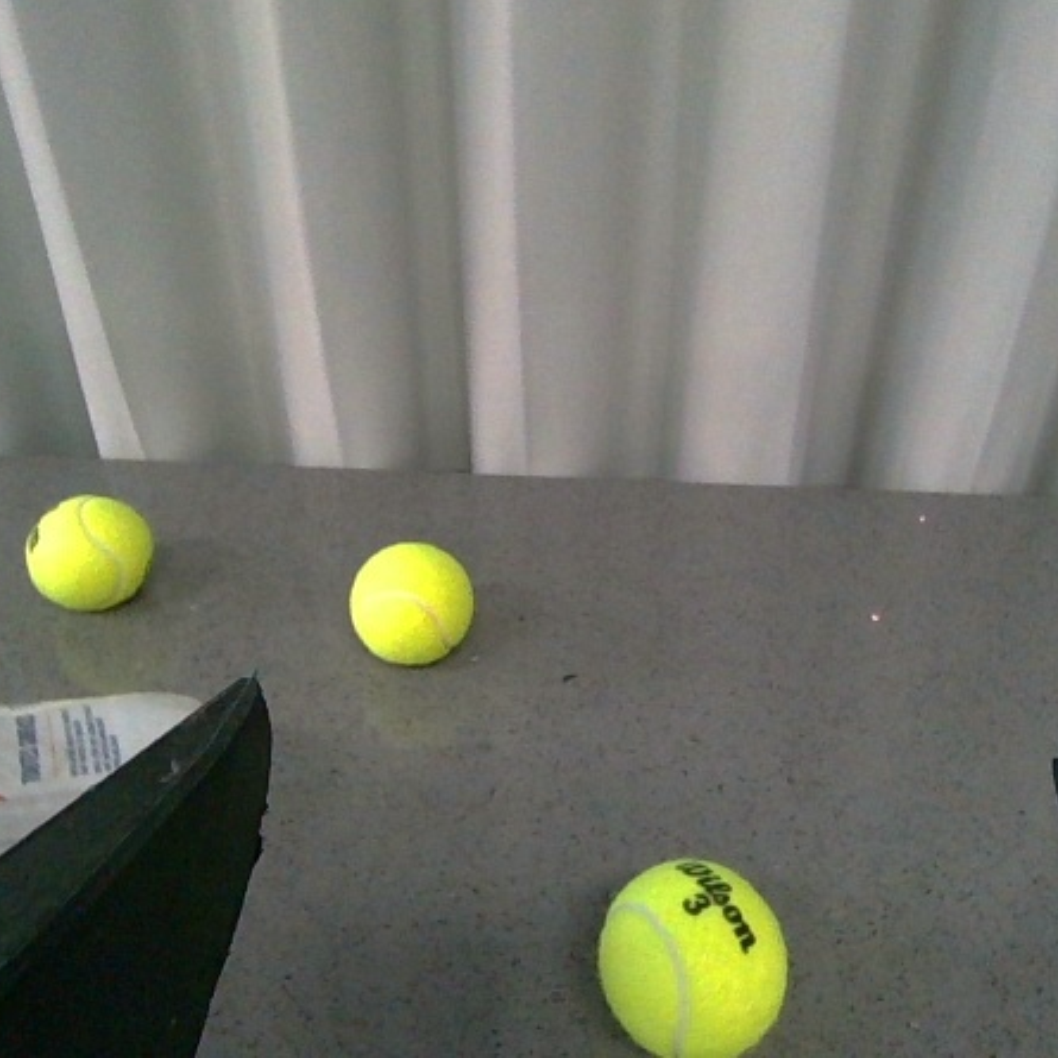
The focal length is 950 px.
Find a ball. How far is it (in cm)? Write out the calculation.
Location: (690, 954)
Endpoints: (597, 958), (788, 958)
Apparent size = 788 - 597 = 191 px
Actual size ≈ 6.7 cm
Depth = focal length · actual size / apparent size = 950 · 6.7 / 191 = 33.3 cm
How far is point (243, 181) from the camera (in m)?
0.639
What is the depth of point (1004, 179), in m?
0.604
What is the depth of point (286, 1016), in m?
0.358
